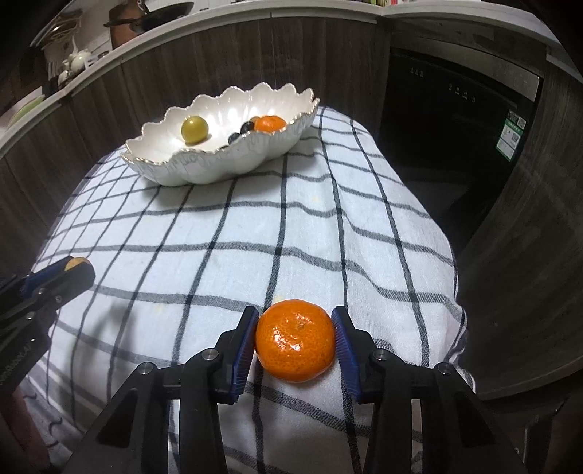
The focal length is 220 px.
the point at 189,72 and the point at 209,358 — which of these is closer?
the point at 209,358

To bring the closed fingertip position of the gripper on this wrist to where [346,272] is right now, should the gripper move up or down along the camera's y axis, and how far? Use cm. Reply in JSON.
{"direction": "up", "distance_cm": 2.2}

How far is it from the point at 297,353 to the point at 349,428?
0.181 feet

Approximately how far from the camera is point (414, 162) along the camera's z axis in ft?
1.897

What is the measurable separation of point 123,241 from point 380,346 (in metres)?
0.269

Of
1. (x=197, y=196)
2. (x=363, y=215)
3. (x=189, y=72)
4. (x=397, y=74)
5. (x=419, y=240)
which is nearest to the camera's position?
(x=419, y=240)

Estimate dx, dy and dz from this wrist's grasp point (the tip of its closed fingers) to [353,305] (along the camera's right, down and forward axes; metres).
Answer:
(0.035, -0.003, 0.006)

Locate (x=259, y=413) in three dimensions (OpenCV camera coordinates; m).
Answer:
(-0.021, 0.095, 0.106)

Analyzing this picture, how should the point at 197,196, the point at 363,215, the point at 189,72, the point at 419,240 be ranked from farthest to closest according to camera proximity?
1. the point at 189,72
2. the point at 197,196
3. the point at 363,215
4. the point at 419,240

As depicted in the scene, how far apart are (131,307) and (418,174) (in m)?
0.709

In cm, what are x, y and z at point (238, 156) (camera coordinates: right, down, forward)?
(-5.3, -9.0, 19.4)

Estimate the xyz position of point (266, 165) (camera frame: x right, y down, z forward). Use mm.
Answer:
(-35, -106, 260)

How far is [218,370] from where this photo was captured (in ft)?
0.226

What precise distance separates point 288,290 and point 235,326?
45 millimetres

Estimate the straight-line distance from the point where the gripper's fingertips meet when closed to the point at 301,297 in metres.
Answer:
0.026

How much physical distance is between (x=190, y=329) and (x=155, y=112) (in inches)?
36.36

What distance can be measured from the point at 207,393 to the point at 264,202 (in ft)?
0.621

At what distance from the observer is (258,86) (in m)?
0.328

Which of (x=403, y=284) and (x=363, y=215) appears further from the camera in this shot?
(x=363, y=215)

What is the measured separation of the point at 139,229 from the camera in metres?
0.212

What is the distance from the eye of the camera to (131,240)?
0.203 meters

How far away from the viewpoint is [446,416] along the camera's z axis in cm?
4.2

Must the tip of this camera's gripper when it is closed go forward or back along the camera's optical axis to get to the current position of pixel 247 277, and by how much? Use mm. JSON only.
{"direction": "forward", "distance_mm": 39}

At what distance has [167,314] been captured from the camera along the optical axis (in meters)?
0.150

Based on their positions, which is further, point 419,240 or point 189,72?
point 189,72

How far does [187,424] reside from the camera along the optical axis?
0.041 m

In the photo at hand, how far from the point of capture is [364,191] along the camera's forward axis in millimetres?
216
